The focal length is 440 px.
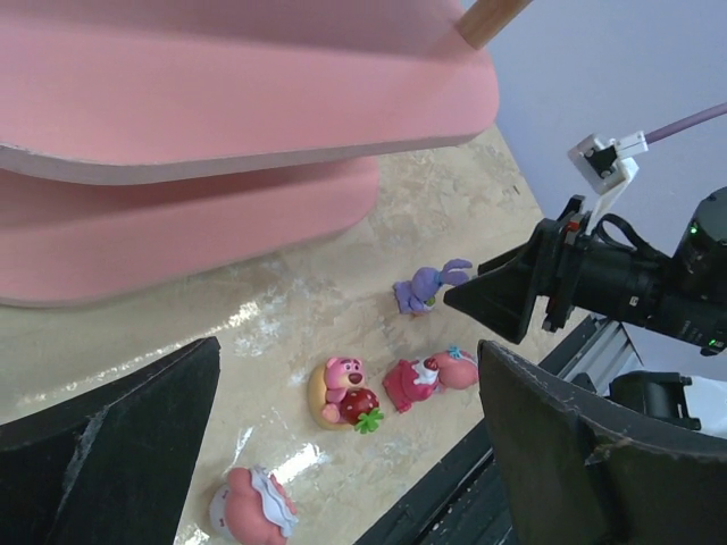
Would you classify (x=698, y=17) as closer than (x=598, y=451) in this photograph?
No

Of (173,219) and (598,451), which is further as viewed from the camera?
(173,219)

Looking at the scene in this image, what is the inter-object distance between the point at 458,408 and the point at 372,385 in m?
0.118

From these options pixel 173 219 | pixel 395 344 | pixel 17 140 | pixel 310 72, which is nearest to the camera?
pixel 17 140

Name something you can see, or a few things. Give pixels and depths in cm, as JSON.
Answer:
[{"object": "pink bear", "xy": [341, 393], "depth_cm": 36.0}]

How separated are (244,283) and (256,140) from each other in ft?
0.678

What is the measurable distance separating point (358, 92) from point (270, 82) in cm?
5.6

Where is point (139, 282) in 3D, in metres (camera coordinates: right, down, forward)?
(-0.160, 0.004, 0.304)

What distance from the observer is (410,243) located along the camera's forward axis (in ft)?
1.732

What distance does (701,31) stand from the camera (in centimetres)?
59.7

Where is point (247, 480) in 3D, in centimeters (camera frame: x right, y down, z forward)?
(-7.9, 13.1, 28.1)

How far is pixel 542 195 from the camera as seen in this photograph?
0.803 meters

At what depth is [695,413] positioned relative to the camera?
44.7 cm

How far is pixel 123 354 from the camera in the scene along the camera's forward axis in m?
0.307

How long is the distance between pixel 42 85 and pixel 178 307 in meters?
0.216

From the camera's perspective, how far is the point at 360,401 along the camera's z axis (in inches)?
13.77

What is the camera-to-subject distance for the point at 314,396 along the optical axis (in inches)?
14.68

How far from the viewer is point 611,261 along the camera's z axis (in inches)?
13.03
